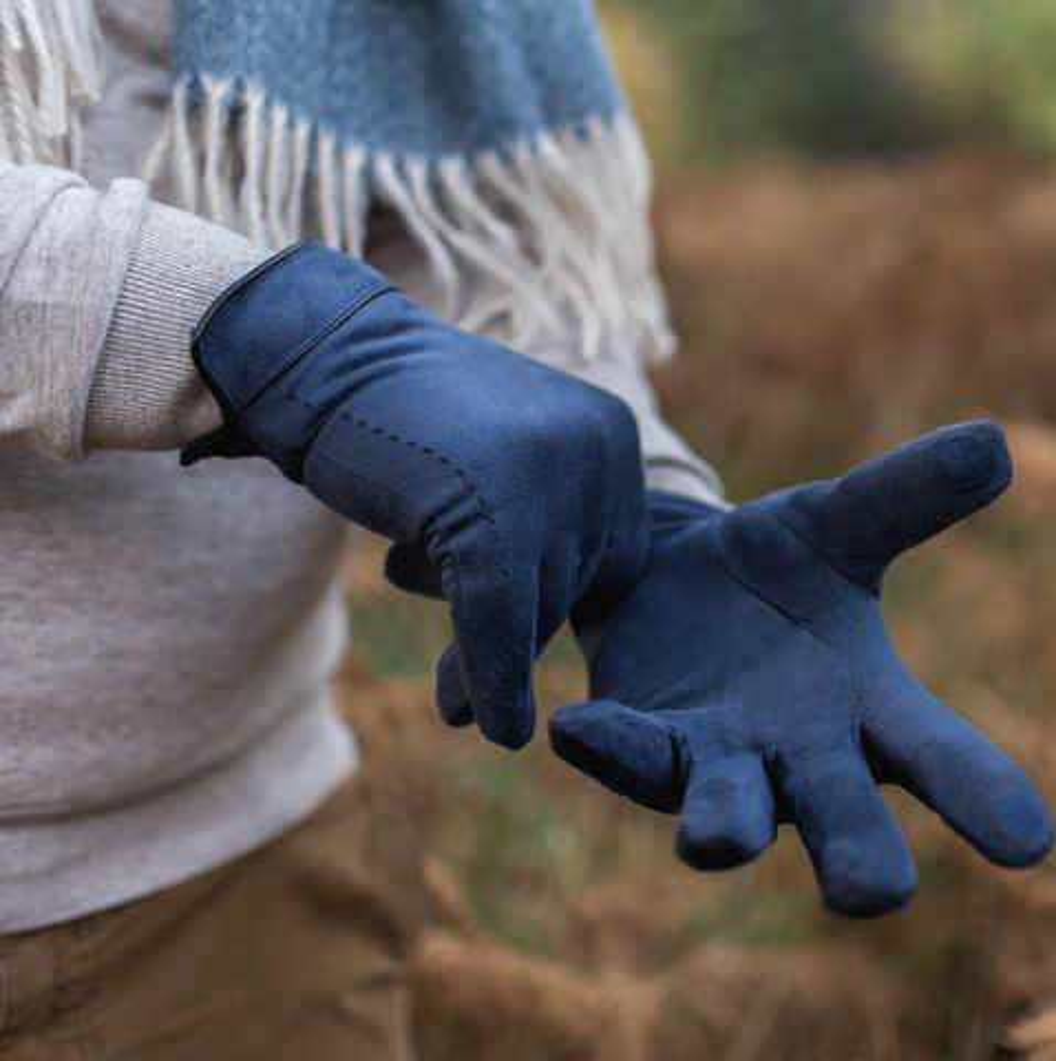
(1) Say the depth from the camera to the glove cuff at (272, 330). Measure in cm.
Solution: 62.4 centimeters
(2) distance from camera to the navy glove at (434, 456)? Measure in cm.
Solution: 61.5 centimeters
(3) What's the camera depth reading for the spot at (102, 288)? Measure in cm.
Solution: 60.9 centimeters
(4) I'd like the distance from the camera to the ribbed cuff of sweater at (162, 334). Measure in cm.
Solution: 62.4 centimeters
